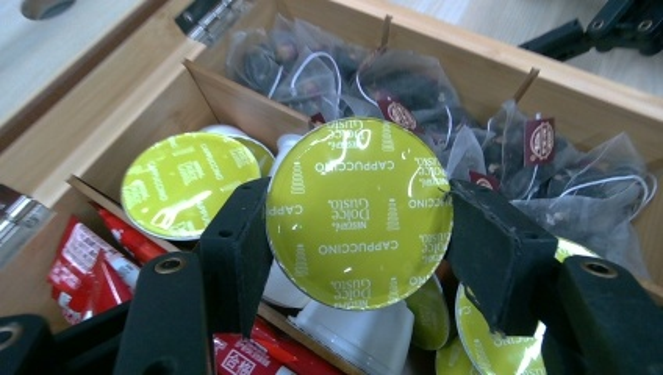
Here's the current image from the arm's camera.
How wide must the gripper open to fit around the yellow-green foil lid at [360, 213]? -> I'd put it at 46 millimeters.
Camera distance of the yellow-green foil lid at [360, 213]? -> Somewhere near 82 millimeters.
